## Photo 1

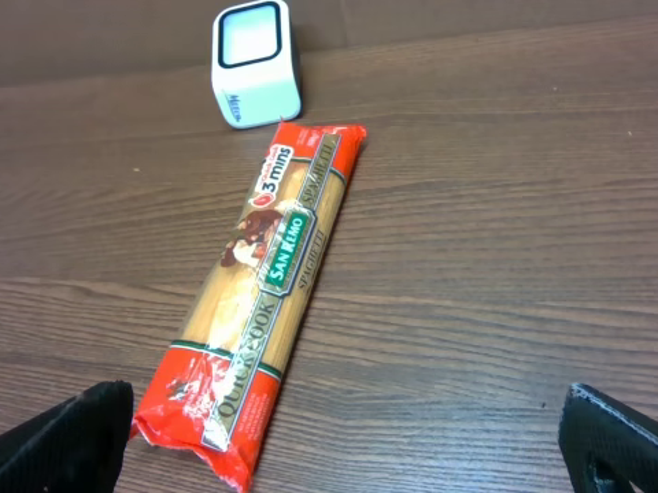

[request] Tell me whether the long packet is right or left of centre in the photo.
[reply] left
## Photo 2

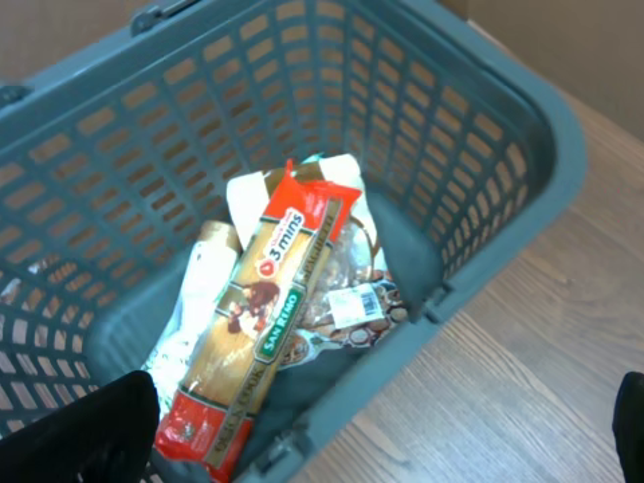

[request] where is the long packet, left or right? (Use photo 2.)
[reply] left
